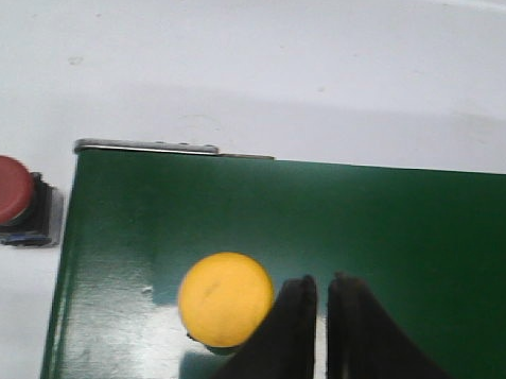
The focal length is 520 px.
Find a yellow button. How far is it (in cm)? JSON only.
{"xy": [227, 290], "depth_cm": 21.7}
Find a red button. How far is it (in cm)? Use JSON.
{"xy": [7, 179], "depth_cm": 27.5}
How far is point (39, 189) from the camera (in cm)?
30.8
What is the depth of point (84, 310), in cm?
26.9
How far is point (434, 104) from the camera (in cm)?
42.4
